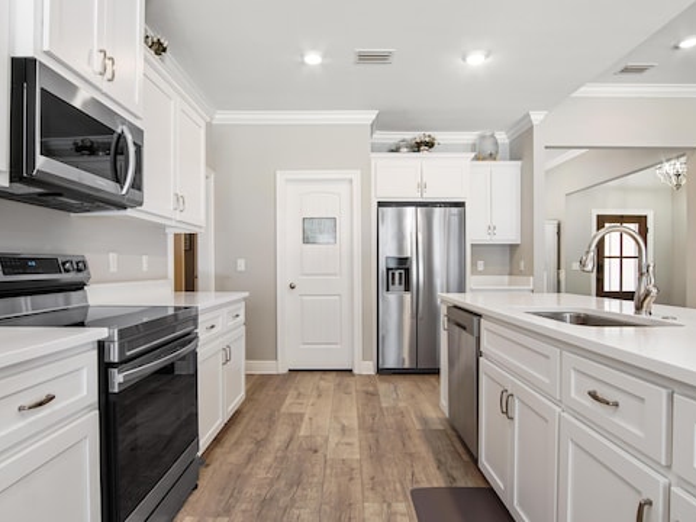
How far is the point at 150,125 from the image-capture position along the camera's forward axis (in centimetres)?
209

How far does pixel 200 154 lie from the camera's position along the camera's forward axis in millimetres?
2786

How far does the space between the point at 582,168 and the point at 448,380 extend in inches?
207

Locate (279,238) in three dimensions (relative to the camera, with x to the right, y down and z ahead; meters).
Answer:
(-0.69, -0.22, 4.05)

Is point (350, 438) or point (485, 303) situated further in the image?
point (350, 438)

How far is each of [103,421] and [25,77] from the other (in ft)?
3.53

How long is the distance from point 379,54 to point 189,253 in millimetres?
2850

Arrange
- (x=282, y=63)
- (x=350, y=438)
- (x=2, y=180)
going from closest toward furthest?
(x=2, y=180)
(x=350, y=438)
(x=282, y=63)

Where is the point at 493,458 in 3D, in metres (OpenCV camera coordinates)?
(0.67, 0.90, 1.86)

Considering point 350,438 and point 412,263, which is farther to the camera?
point 412,263

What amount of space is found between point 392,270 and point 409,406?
4.56 feet

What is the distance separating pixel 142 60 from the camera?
1.85m

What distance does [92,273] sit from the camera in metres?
2.07

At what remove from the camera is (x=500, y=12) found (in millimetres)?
2452

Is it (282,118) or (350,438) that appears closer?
(350,438)

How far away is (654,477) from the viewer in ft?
2.84

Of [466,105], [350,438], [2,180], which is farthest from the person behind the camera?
[466,105]

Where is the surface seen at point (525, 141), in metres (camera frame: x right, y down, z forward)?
(1.87, -1.26, 4.29)

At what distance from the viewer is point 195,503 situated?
186 cm

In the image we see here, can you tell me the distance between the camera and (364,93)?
3569mm

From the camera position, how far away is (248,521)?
174 centimetres

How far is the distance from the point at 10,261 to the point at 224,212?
102 inches

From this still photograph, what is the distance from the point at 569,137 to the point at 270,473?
4.00 m
